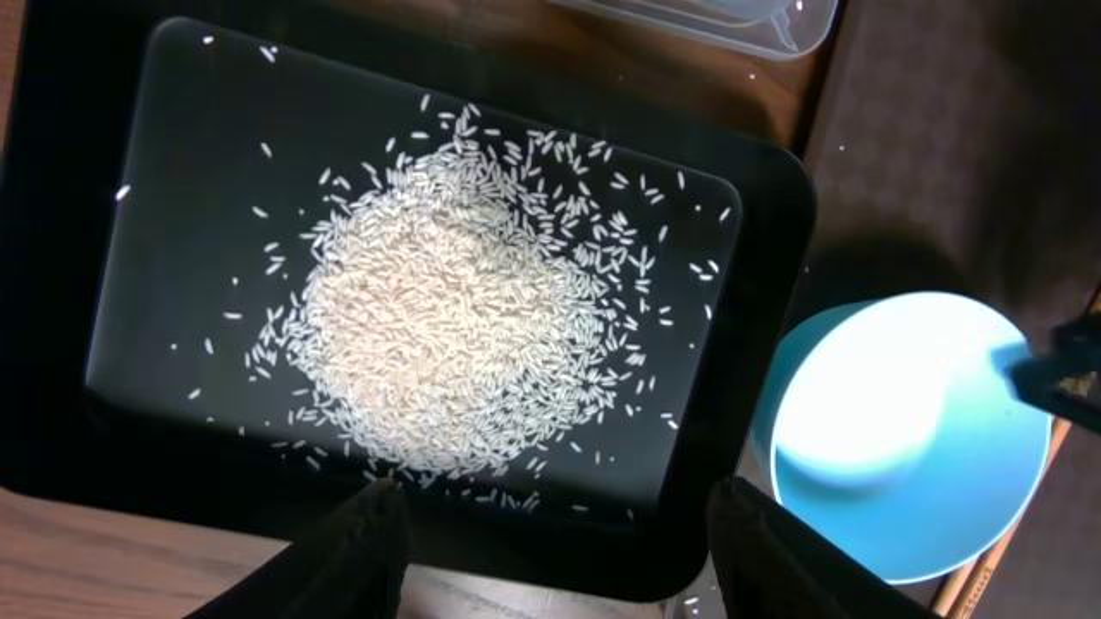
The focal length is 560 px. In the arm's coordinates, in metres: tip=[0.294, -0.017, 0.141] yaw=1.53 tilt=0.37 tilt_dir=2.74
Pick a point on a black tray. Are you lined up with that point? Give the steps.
Black tray: at (90, 454)
Going straight down, the gripper lands at: (506, 350)
Offset right in the image ~ -0.161 m
Offset up in the image ~ -0.038 m
Image right, in the arm's axes = (cos(yaw), sin(yaw)) = (cos(1.53), sin(1.53)) = (0.041, 0.999)
Image up, in the arm's axes = (-sin(yaw), cos(yaw)) = (-0.999, 0.041)
Move = offset right * image right + offset up * image up = -0.161 * (0.041, 0.999) + (-0.038) * (-0.999, 0.041) = (0.031, -0.162) m
Goal = tip + move = (0.294, -0.017) + (0.031, -0.162) = (0.325, -0.179) m
Length of the move = sqrt(0.031**2 + (-0.162)**2) = 0.165 m
Lined up (within 0.02 m)? 0.165 >= 0.02, so no
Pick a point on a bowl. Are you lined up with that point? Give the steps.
Bowl: at (900, 439)
Going straight down, the gripper lands at: (506, 350)
Offset right in the image ~ 0.190 m
Offset up in the image ~ -0.046 m
Image right, in the arm's axes = (cos(yaw), sin(yaw)) = (cos(1.53), sin(1.53)) = (0.041, 0.999)
Image up, in the arm's axes = (-sin(yaw), cos(yaw)) = (-0.999, 0.041)
Move = offset right * image right + offset up * image up = 0.190 * (0.041, 0.999) + (-0.046) * (-0.999, 0.041) = (0.054, 0.188) m
Goal = tip + move = (0.294, -0.017) + (0.054, 0.188) = (0.348, 0.171) m
Length of the move = sqrt(0.054**2 + 0.188**2) = 0.196 m
Lined up (within 0.02 m)? 0.196 >= 0.02, so no
